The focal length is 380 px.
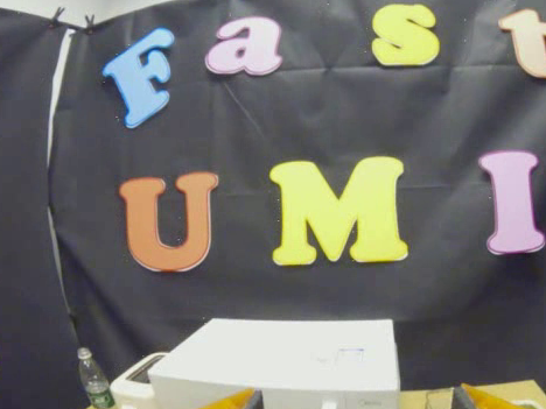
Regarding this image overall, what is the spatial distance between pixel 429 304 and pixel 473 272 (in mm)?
151

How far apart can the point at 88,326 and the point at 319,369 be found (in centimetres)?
93.8

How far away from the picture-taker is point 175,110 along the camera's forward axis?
1.070m

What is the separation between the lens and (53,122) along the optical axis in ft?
3.284

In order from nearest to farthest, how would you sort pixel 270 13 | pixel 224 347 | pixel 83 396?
pixel 224 347
pixel 83 396
pixel 270 13

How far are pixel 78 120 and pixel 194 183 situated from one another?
0.466 metres

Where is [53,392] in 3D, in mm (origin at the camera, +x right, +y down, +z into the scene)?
(-647, 539, 770)

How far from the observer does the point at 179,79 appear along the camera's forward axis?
1.076m

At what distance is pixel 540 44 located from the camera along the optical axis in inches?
31.34

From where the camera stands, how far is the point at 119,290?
42.00 inches

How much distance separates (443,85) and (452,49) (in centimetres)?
14.0

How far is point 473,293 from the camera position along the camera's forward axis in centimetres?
83.9

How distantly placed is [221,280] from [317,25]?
0.885m

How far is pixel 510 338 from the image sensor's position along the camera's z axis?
79.7 cm

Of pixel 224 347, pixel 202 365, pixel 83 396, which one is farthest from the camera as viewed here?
pixel 83 396

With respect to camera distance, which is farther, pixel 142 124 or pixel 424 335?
pixel 142 124

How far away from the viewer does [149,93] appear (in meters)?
1.074

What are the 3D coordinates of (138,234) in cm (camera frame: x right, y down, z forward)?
(-41.1, 9.2, 107.5)

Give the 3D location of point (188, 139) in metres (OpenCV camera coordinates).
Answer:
(-0.252, -0.219, 1.062)

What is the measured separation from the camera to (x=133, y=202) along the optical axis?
107.7cm

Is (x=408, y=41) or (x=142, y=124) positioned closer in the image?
(x=408, y=41)

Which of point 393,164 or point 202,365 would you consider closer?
point 202,365

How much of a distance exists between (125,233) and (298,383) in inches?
31.73
